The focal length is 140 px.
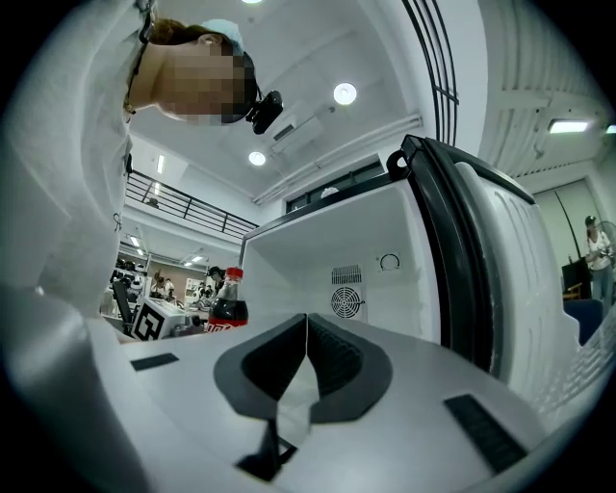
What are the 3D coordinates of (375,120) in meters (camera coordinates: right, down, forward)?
(1.595, -2.968, 2.742)

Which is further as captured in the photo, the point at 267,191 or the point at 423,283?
the point at 267,191

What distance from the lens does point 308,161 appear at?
3.961m

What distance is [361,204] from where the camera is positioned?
0.212 metres

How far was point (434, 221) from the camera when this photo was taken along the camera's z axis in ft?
0.362

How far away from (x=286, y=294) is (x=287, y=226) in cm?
25.1

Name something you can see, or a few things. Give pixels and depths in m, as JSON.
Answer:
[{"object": "fridge", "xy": [337, 261], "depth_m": 0.431}, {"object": "bottle", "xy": [228, 303], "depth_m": 0.201}]

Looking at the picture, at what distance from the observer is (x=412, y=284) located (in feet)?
0.943

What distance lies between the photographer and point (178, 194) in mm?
3017

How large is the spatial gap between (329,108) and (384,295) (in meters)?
3.937

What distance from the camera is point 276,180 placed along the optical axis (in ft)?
14.882

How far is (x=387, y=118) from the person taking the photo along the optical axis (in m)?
2.633

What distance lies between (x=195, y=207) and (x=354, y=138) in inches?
186.04

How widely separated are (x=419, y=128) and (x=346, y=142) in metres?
1.900

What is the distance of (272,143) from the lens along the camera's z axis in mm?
3323

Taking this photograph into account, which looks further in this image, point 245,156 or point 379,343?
point 245,156

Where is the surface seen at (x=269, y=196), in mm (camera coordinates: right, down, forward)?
(-1460, -1656, 5024)
